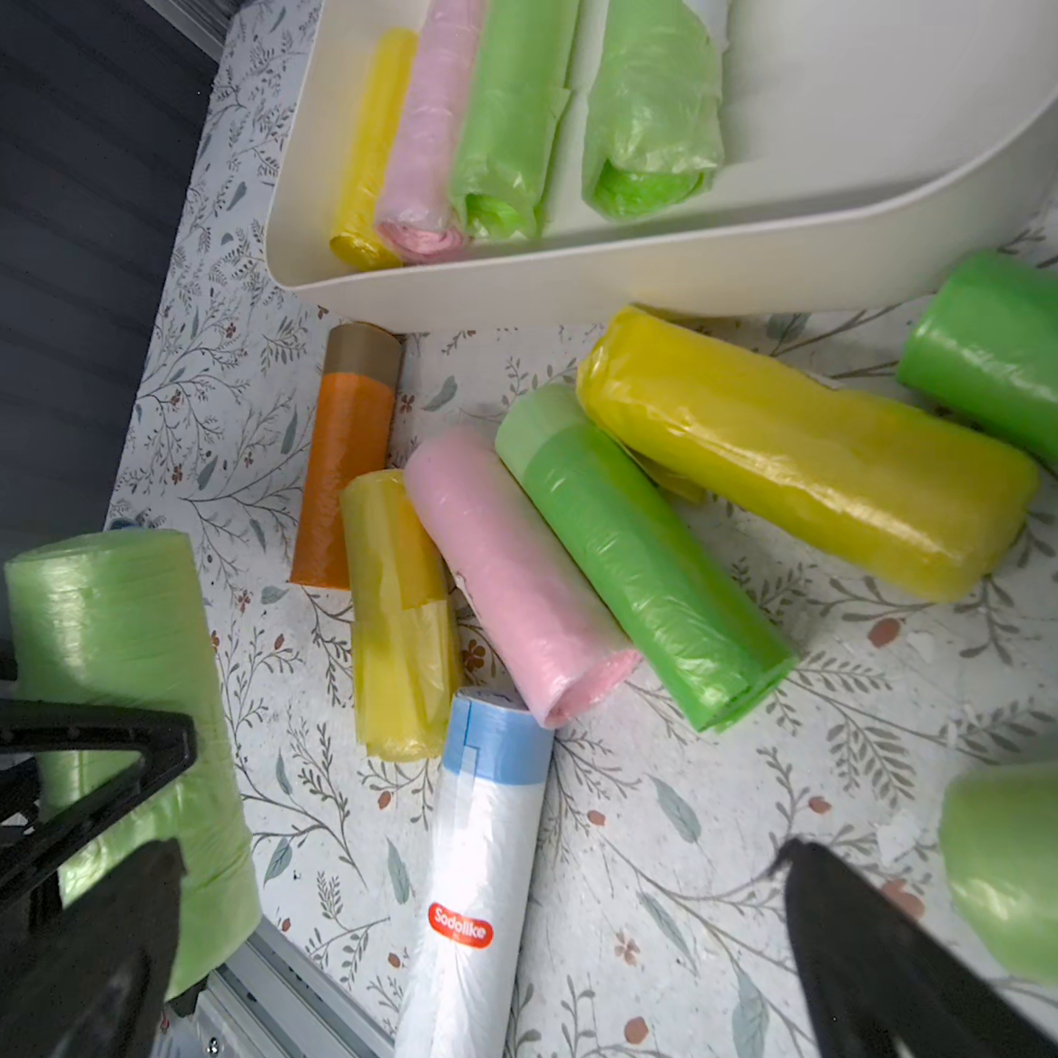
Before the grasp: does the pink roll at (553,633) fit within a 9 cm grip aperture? Yep
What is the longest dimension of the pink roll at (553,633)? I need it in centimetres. 13.5
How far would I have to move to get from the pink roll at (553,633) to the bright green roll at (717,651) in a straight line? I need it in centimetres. 6.1
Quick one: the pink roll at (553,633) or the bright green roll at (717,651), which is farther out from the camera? pink roll
